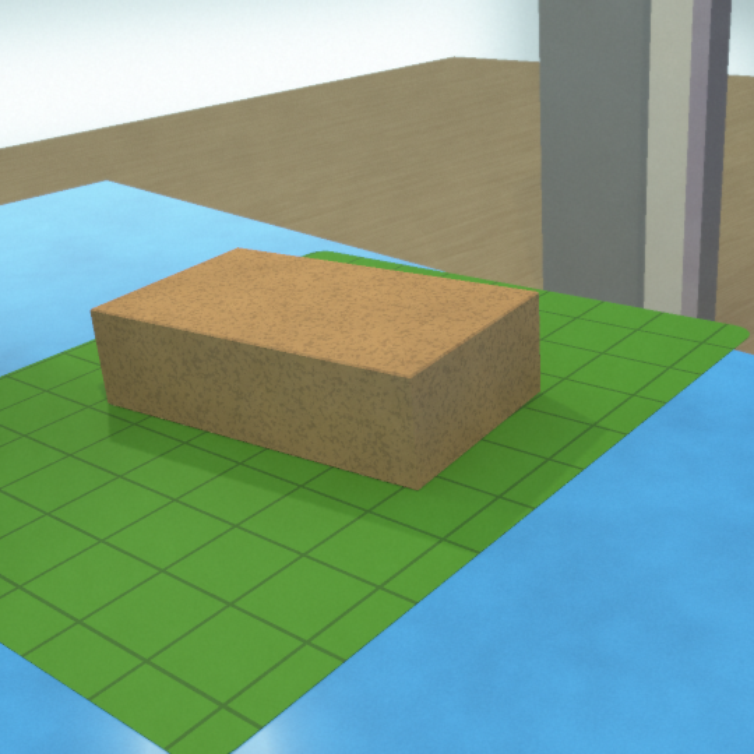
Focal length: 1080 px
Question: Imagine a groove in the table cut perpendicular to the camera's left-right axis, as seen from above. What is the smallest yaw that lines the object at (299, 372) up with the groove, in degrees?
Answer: 53

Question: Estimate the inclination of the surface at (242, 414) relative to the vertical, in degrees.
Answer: 0

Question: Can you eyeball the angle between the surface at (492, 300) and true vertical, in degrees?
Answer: 90

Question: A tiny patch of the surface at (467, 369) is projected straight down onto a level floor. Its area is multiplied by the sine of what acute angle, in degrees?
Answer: 0

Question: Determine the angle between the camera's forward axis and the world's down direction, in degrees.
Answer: 66

